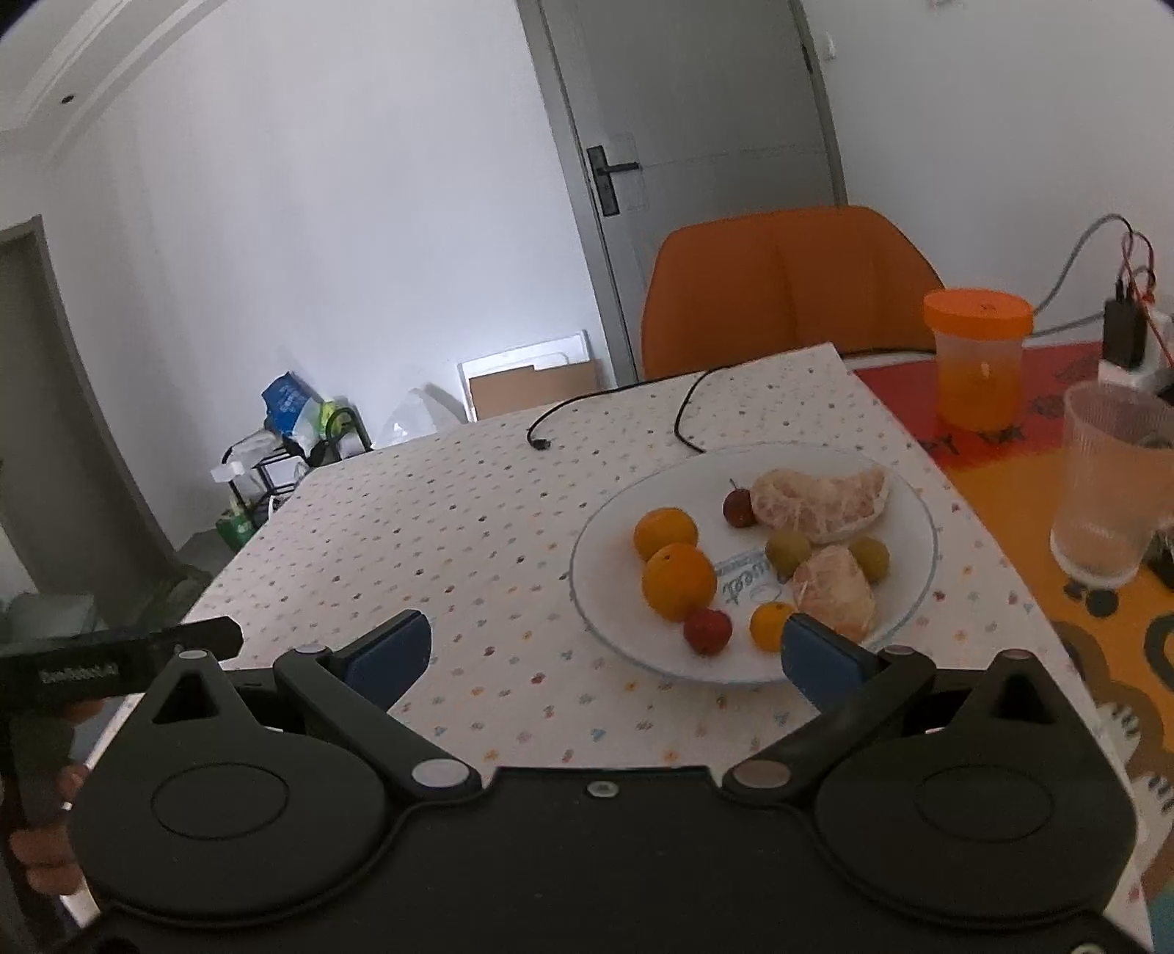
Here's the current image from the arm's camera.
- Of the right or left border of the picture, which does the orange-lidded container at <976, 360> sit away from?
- Left
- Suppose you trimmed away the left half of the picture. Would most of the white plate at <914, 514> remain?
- Yes
